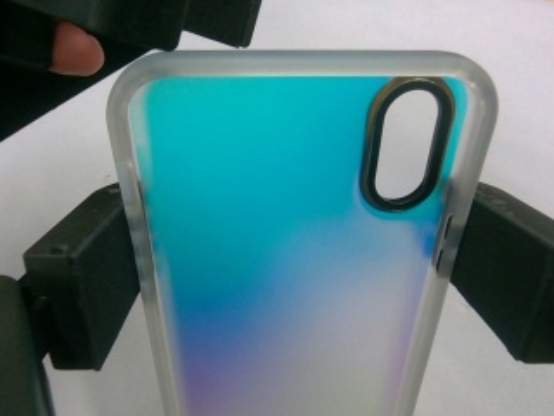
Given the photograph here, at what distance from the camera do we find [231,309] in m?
0.087

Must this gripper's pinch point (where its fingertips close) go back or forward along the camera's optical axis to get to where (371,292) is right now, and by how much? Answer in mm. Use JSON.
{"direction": "back", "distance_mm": 24}

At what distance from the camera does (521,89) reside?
26.2cm

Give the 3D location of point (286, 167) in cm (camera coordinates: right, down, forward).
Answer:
(0.2, -0.8, 7.2)

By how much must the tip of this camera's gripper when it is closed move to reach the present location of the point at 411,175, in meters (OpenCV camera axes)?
(0.080, -0.027, 0.130)

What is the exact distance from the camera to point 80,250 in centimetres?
6.1

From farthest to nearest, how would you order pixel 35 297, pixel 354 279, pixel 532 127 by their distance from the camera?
1. pixel 532 127
2. pixel 354 279
3. pixel 35 297

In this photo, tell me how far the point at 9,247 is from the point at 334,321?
0.994 ft

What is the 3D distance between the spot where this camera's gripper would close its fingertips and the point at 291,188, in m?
0.040

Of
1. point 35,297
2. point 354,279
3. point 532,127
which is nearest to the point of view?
point 35,297

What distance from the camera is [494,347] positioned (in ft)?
0.580

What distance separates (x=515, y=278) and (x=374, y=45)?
30.0 centimetres

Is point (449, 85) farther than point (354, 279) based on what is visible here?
No

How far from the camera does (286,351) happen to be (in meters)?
0.095

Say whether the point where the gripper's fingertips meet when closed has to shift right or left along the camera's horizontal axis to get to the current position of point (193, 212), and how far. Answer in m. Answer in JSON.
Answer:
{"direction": "left", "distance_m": 0.022}

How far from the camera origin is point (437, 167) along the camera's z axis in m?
0.075

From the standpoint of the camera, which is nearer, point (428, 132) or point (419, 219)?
point (419, 219)

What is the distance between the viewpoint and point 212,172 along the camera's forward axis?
0.071m

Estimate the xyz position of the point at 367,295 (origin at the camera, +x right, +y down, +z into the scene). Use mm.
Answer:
(21, 20, 88)

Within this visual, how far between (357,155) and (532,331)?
0.147 ft

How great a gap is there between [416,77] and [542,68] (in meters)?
0.273

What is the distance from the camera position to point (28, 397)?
4.5 centimetres

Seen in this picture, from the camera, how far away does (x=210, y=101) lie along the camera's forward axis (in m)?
0.065

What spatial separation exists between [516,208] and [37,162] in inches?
15.28

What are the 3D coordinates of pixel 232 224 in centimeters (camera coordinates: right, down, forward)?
(-0.9, 0.3, 7.7)

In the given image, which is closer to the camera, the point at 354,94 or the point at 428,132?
the point at 354,94

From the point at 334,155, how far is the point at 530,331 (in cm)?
4.8
